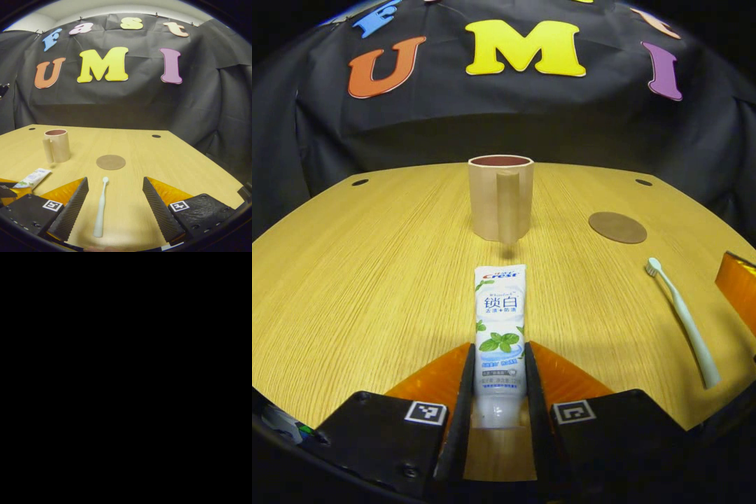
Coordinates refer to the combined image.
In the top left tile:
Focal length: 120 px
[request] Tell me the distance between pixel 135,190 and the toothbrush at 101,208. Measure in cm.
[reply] 8.7
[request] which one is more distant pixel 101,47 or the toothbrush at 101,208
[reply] pixel 101,47
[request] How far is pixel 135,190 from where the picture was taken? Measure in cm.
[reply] 19.9
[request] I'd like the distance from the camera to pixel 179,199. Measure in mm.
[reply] 77
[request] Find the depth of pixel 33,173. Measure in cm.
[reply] 17.8
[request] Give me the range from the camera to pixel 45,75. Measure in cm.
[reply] 64.5
